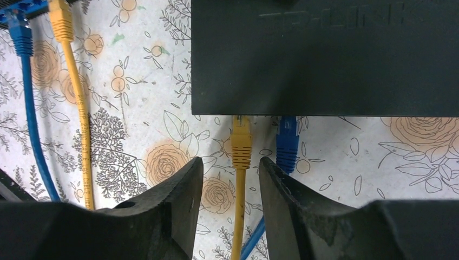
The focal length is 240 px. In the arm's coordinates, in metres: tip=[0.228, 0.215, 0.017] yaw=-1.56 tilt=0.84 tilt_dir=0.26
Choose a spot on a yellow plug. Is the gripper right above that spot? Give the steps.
Yellow plug: at (241, 142)
Where the gripper would land: (230, 161)
Error right in the picture ≈ 0.008 m
Error up in the picture ≈ 0.014 m
Picture right, in the arm's axes = (cos(yaw), sin(yaw)) = (cos(-1.56), sin(-1.56)) = (0.011, -1.000)
Picture up, in the arm's axes = (-sin(yaw), cos(yaw)) = (1.000, 0.011)
Move = error right × picture right + error up × picture up = 0.008 × (0.011, -1.000) + 0.014 × (1.000, 0.011) = (0.014, -0.008) m
New position = tip + move = (0.228, 0.215) + (0.014, -0.008) = (0.242, 0.207) m
Length of the move = √(0.014² + (-0.008)²) = 0.016 m
Lined up (within 0.02 m)? 0.016 < 0.02, so yes
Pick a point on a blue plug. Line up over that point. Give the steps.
Blue plug: at (287, 143)
Where the gripper would land: (230, 161)
Error right in the picture ≈ 0.035 m
Error up in the picture ≈ 0.013 m
Picture right, in the arm's axes = (cos(yaw), sin(yaw)) = (cos(-1.56), sin(-1.56)) = (0.011, -1.000)
Picture up, in the arm's axes = (-sin(yaw), cos(yaw)) = (1.000, 0.011)
Move = error right × picture right + error up × picture up = 0.035 × (0.011, -1.000) + 0.013 × (1.000, 0.011) = (0.013, -0.035) m
New position = tip + move = (0.228, 0.215) + (0.013, -0.035) = (0.241, 0.180) m
Length of the move = √(0.013² + (-0.035)²) = 0.037 m
Lined up before the move (within 0.02 m)? 0.037 ≥ 0.02, so no
